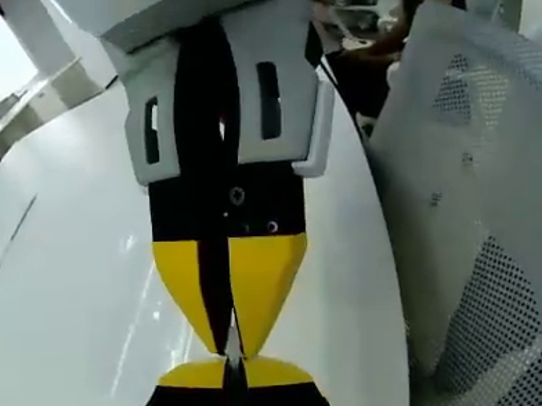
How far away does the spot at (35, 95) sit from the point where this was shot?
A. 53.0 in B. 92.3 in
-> B. 92.3 in
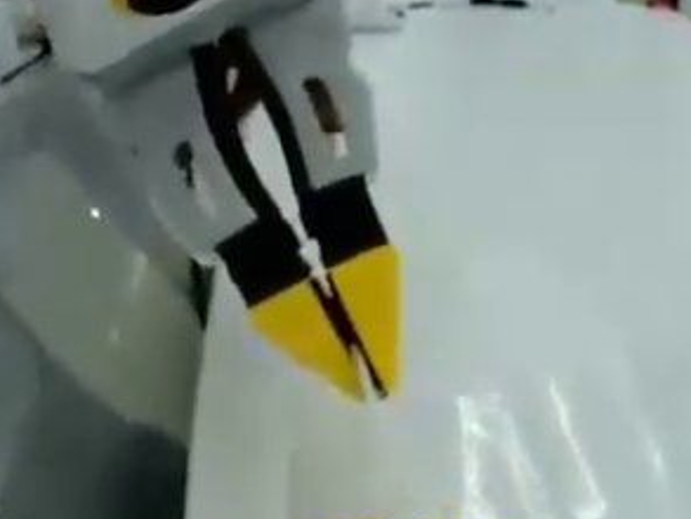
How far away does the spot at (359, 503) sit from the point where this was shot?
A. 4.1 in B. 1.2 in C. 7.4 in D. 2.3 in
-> C. 7.4 in
